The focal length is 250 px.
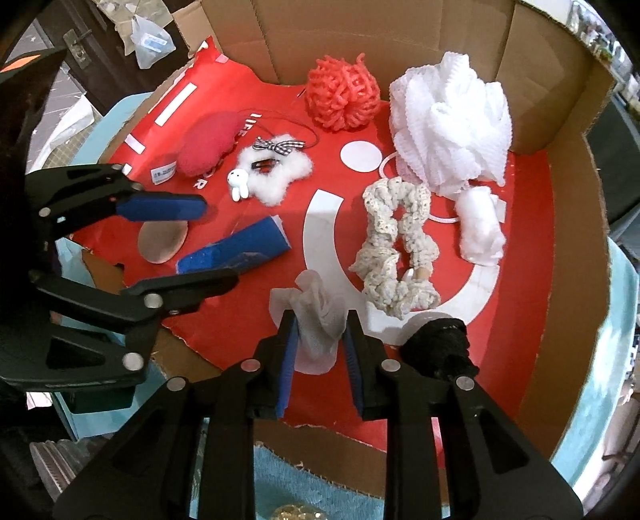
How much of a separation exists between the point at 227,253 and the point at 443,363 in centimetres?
13.3

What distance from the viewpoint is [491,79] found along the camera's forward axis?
114 mm

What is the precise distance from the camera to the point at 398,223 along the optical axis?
0.421 feet

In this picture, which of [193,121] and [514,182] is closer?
[514,182]

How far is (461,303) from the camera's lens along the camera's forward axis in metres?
0.132

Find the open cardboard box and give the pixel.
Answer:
(360, 40)

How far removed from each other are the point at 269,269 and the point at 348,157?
0.101m

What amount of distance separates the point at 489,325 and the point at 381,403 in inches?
4.18

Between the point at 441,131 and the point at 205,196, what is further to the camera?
the point at 205,196

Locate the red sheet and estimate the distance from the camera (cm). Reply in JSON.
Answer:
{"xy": [520, 280], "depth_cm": 12.2}

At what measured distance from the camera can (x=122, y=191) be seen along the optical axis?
0.106m

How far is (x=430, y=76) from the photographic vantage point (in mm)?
118

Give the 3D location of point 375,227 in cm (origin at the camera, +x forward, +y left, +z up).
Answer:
(12.5, -3.0, 1.4)

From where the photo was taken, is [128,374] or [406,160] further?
[406,160]

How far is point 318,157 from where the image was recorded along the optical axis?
180 mm

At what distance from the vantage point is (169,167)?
7.46 inches

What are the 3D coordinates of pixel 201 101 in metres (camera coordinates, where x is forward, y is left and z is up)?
(0.200, 0.122, 0.161)

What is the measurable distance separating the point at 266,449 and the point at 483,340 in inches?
5.38

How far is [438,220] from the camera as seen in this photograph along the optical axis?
150mm
